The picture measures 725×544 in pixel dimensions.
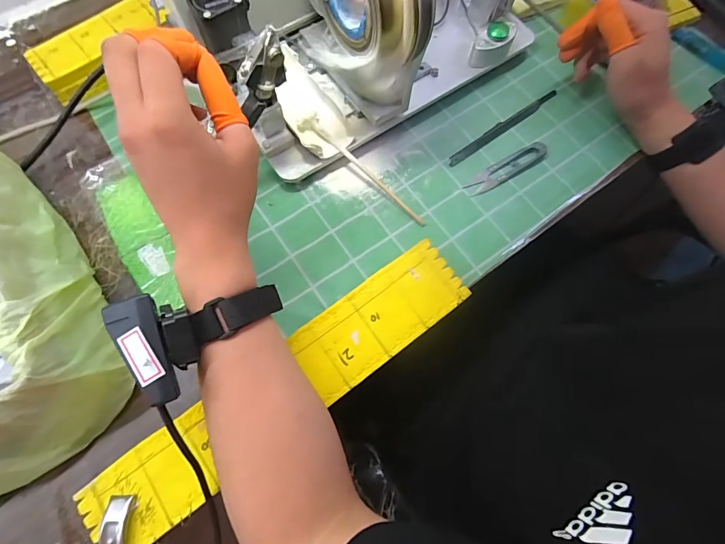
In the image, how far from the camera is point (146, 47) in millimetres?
226

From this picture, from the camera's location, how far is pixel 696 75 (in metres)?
0.461

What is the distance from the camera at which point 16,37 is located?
1.495ft

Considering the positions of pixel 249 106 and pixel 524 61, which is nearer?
pixel 249 106

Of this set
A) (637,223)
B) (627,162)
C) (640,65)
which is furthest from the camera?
(637,223)

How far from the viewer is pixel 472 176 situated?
41.2cm

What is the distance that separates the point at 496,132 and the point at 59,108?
48.3 centimetres

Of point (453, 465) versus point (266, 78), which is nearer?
point (266, 78)

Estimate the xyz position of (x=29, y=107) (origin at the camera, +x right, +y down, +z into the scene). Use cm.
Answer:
(-36.9, -18.2, 42.6)

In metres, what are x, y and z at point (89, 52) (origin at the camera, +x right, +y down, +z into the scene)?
(-0.290, -0.233, 0.409)

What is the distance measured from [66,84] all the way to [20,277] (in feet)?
0.796

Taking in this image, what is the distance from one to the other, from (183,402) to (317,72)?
362 mm

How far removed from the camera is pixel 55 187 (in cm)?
40.0

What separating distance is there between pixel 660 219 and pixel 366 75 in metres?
0.425

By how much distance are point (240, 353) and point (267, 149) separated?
220mm

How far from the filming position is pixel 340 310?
1.102 feet

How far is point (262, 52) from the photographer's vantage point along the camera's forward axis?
0.285 m

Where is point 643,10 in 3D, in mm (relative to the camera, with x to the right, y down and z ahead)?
(264, -246, 362)

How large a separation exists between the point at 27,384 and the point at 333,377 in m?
0.206

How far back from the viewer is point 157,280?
35.5 centimetres

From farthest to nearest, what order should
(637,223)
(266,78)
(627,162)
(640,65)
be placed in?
1. (637,223)
2. (627,162)
3. (640,65)
4. (266,78)

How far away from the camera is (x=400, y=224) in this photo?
0.394 metres

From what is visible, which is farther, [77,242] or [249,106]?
[77,242]
